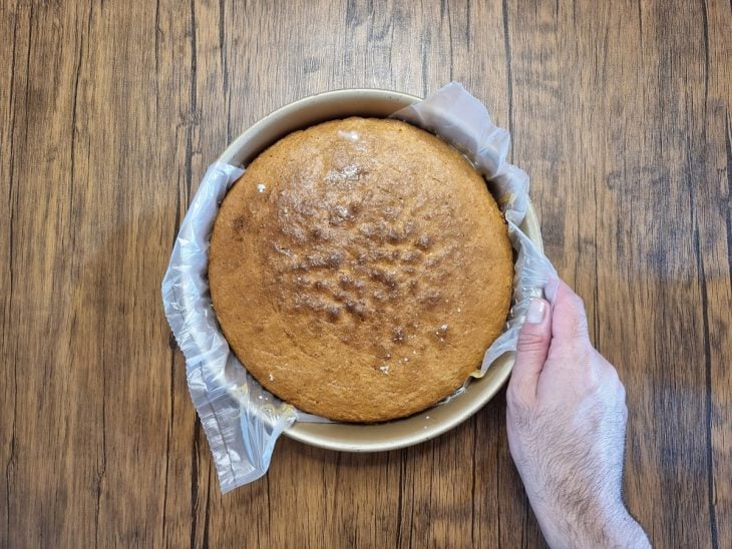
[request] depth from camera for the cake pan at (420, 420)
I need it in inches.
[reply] Looks like 26.9 in.
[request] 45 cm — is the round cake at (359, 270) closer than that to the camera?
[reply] No.
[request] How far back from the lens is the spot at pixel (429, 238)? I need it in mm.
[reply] The spot at pixel (429, 238) sits about 648 mm away.
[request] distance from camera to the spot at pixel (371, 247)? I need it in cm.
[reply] It's roughly 64.5 cm from the lens.
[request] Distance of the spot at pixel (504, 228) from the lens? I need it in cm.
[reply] Its depth is about 68.4 cm.
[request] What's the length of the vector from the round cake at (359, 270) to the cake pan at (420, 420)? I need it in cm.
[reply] It's about 12.3 cm.
